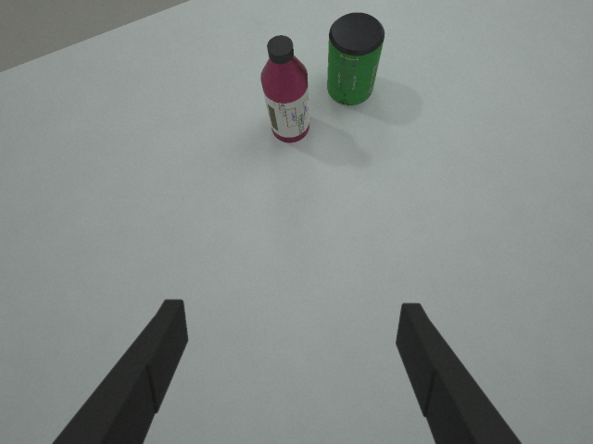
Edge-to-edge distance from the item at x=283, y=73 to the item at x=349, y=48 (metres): 0.05 m
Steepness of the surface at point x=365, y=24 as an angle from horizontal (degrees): 0 degrees
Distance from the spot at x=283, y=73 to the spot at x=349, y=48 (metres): 0.10 m
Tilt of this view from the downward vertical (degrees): 19 degrees
